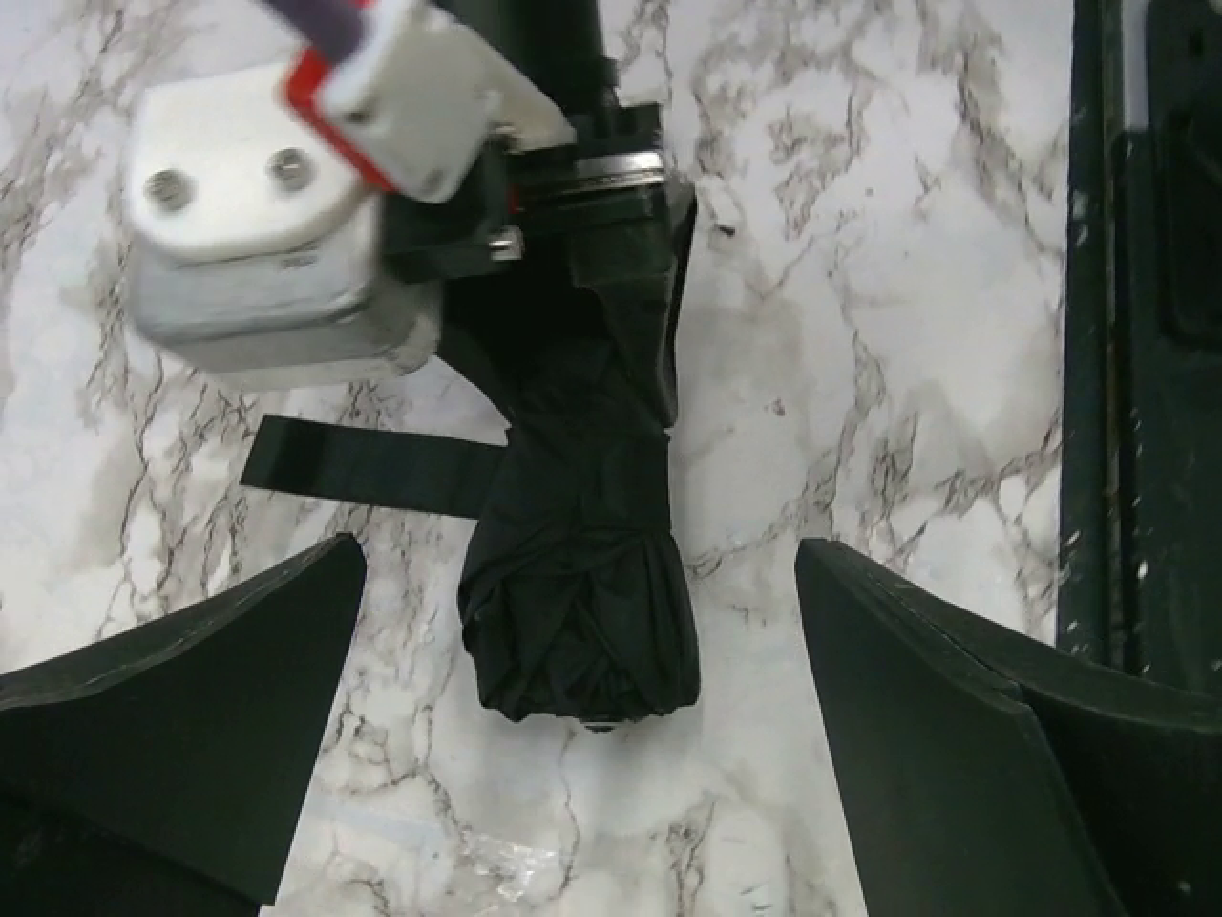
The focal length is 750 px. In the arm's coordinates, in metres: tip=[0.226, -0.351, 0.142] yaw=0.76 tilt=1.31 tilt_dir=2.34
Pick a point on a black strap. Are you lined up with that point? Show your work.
Black strap: pixel (417, 472)
Spot straight below the gripper: (601, 635)
Error right in the image ≈ -0.074 m
Error up in the image ≈ 0.073 m
Image right, in the arm's axes = (cos(yaw), sin(yaw)) = (cos(0.76), sin(0.76)) = (0.725, 0.689)
Image up, in the arm's axes = (-sin(yaw), cos(yaw)) = (-0.689, 0.725)
Move = error right × image right + error up × image up = -0.074 × (0.725, 0.689) + 0.073 × (-0.689, 0.725) = (-0.104, 0.002) m
Target = tip + move = (0.226, -0.351) + (-0.104, 0.002) = (0.122, -0.349) m
Length of the move = √((-0.104)² + 0.002²) = 0.104 m
Lined up (within 0.02 m)? 0.104 ≥ 0.02, so no
